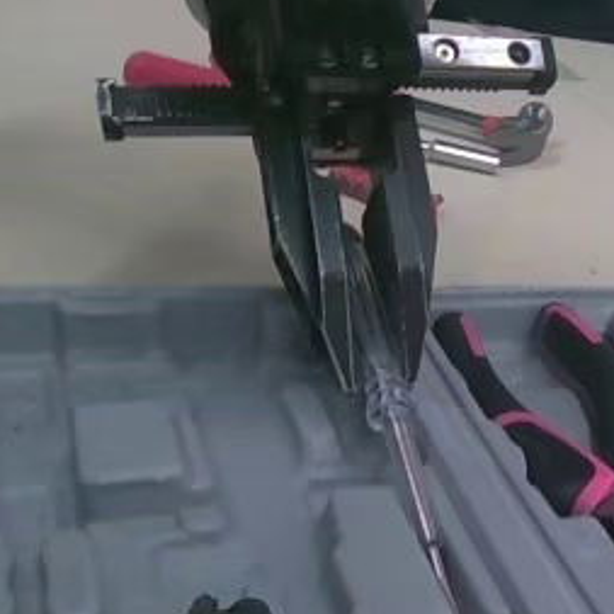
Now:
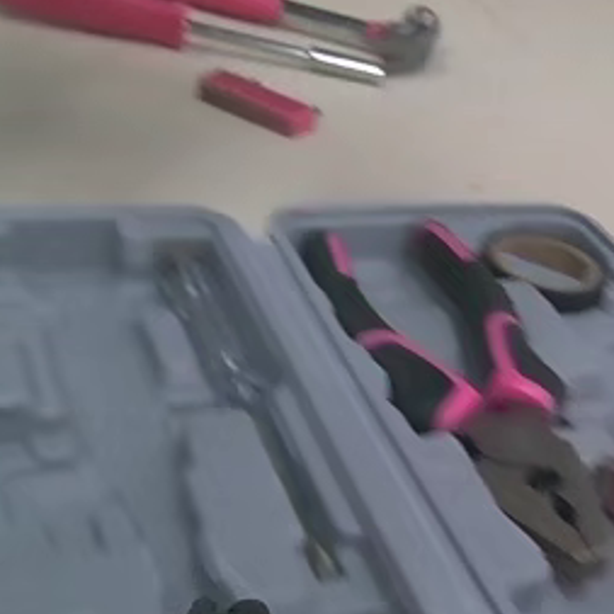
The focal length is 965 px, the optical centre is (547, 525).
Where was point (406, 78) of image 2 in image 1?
[522, 168]
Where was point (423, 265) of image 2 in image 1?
[551, 347]
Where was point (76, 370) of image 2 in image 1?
[222, 444]
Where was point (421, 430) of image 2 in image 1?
[563, 513]
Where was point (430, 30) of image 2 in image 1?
[544, 123]
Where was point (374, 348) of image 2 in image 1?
[511, 428]
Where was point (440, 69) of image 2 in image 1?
[554, 159]
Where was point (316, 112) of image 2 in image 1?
[439, 200]
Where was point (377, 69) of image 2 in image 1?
[493, 159]
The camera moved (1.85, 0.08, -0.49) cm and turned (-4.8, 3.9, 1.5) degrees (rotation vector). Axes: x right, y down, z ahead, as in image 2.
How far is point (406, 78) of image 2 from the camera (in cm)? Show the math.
In image 1: (522, 168)
Lens distortion: small
Without the rotation = (522, 168) rotated by (4.8, -3.9, -1.5) degrees = (443, 73)
Parallax in x = 443 - 406 = 37 px
Pixels from centre = 443 - 547 = -104 px
Depth = (focal length × move right - pixels from centre × move ahead) / parallax = (965 × 1.85 - (-104) × (-0.49)) / 37 = (1785.25 - 50.96) / 37 = 1734.29 / 37 = 46.9 cm
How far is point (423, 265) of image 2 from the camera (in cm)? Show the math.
In image 1: (551, 347)
Lens distortion: small
Without the rotation = (551, 347) rotated by (4.8, -3.9, -1.5) degrees = (479, 262)
Parallax in x = 479 - 423 = 56 px
Pixels from centre = 479 - 547 = -68 px
Depth = (focal length × move right - pixels from centre × move ahead) / parallax = (965 × 1.85 - (-68) × (-0.49)) / 56 = (1785.25 - 33.32) / 56 = 1751.93 / 56 = 31.3 cm
